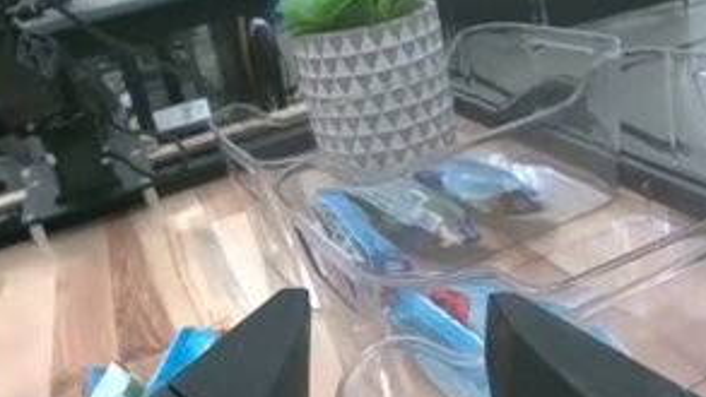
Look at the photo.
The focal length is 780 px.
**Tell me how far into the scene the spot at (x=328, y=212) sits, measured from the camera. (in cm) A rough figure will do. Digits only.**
58

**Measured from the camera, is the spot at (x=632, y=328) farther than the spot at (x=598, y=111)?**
No

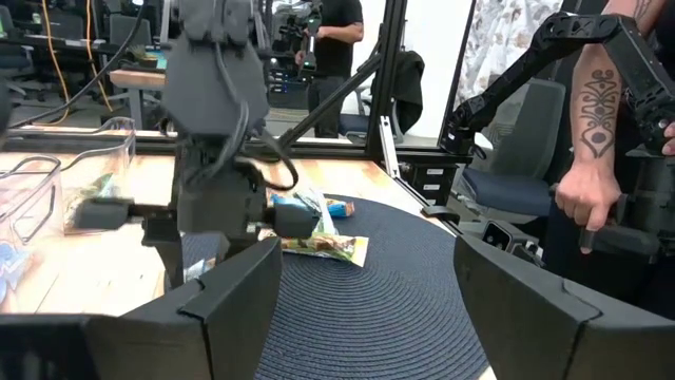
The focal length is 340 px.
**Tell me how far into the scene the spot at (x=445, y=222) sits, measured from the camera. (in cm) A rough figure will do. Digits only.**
56

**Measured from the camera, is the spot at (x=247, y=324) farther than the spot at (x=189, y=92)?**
No

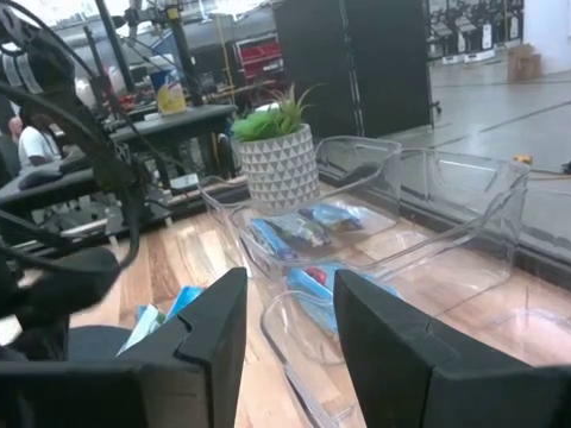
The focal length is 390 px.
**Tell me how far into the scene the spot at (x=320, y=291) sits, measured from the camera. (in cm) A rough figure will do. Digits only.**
37

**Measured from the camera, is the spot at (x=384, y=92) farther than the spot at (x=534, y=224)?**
Yes

